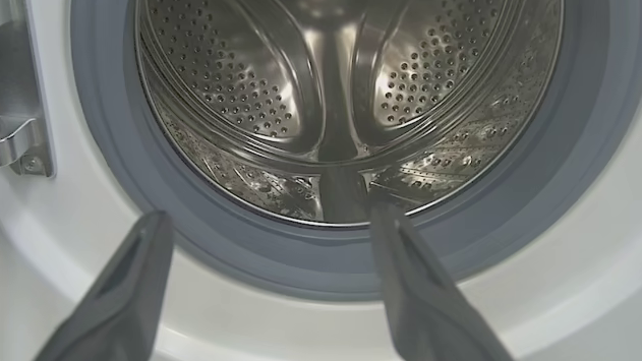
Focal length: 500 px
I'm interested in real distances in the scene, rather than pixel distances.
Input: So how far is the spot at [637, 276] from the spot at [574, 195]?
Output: about 8.0 centimeters
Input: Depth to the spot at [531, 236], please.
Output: about 35.3 centimeters
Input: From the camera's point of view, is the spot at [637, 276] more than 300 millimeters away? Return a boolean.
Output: true
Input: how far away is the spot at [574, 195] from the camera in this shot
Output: about 33.5 centimeters
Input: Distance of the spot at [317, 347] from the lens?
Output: about 40.4 centimeters
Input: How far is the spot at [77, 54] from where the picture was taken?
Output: about 25.3 centimeters
